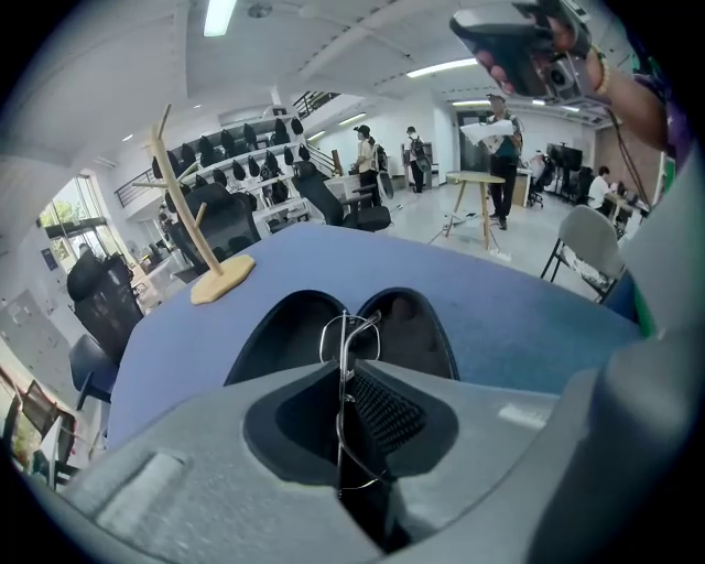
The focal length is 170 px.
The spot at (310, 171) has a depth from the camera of 1341 mm.
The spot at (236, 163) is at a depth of 1552 mm.
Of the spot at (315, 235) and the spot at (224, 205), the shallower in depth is the spot at (315, 235).
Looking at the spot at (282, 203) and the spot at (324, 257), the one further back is the spot at (282, 203).
